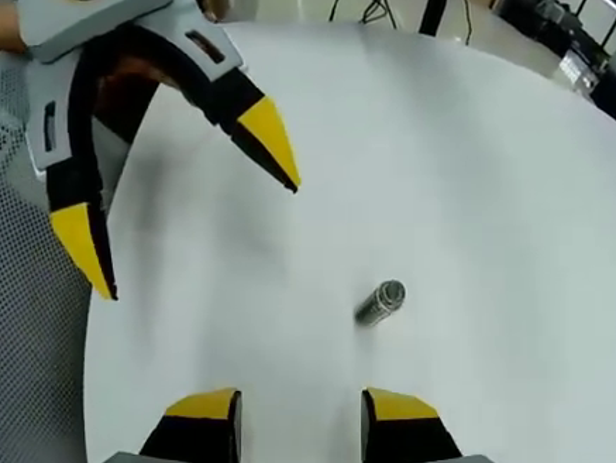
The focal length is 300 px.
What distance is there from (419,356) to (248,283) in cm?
12.4

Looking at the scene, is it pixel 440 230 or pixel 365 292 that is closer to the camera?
pixel 365 292

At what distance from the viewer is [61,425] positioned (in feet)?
0.454

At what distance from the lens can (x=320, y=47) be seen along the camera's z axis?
0.342 meters

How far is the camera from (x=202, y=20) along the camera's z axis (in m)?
0.121

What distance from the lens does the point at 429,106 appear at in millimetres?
297

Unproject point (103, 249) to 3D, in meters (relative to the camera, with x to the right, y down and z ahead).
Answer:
(-0.093, 0.006, 0.114)

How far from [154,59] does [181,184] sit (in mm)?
119

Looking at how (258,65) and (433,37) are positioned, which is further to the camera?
(433,37)

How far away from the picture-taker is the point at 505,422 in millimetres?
152

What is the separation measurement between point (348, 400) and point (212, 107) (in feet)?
0.587

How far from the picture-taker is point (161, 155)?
0.794ft

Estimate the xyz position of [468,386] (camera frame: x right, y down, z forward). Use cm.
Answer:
(11.4, 10.3, 16.7)

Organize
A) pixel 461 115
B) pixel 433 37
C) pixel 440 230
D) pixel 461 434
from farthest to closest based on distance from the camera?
pixel 433 37 > pixel 461 115 > pixel 440 230 > pixel 461 434

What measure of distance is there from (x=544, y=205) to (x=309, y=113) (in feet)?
0.875

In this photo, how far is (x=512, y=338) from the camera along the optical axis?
0.184m

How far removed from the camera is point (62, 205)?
9.7 centimetres

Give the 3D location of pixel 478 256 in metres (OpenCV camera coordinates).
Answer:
(0.138, 0.016, 0.214)

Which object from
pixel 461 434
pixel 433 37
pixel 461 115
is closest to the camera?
pixel 461 434

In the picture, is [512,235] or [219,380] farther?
[512,235]

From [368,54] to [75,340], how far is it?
17.85 inches

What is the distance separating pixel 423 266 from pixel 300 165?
0.123m

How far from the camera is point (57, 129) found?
93 millimetres
